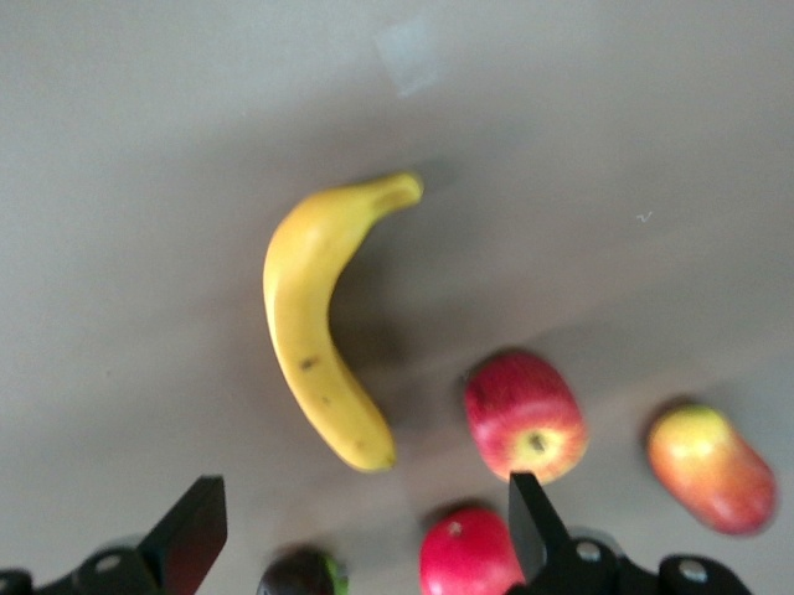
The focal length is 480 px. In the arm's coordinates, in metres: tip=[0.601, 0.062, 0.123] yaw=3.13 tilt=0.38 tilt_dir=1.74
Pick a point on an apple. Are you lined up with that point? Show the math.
Apple: at (527, 427)
Going straight down, the gripper lands at: (366, 307)
Offset right in the picture ≈ 0.084 m
Offset up in the picture ≈ -0.047 m
Picture right, in the arm's axes = (cos(yaw), sin(yaw)) = (cos(3.13), sin(3.13)) = (-1.000, 0.012)
Picture up, in the arm's axes = (-sin(yaw), cos(yaw)) = (-0.012, -1.000)
Move = offset right × picture right + offset up × picture up = 0.084 × (-1.000, 0.012) + (-0.047) × (-0.012, -1.000) = (-0.083, 0.048) m
Target = tip + move = (0.601, 0.062) + (-0.083, 0.048) = (0.518, 0.110) m
Distance to move = √((-0.083)² + 0.048²) = 0.096 m
Lined up (within 0.02 m)? 0.096 ≥ 0.02, so no
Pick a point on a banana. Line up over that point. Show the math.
Banana: at (320, 234)
Going straight down, the gripper lands at: (366, 307)
Offset right in the picture ≈ -0.020 m
Offset up in the picture ≈ 0.056 m
Picture right, in the arm's axes = (cos(yaw), sin(yaw)) = (cos(3.13), sin(3.13)) = (-1.000, 0.012)
Picture up, in the arm's axes = (-sin(yaw), cos(yaw)) = (-0.012, -1.000)
Move = offset right × picture right + offset up × picture up = -0.020 × (-1.000, 0.012) + 0.056 × (-0.012, -1.000) = (0.019, -0.056) m
Target = tip + move = (0.601, 0.062) + (0.019, -0.056) = (0.620, 0.006) m
Distance to move = √(0.019² + (-0.056)²) = 0.059 m
Lined up already (within 0.02 m)? 0.059 ≥ 0.02, so no
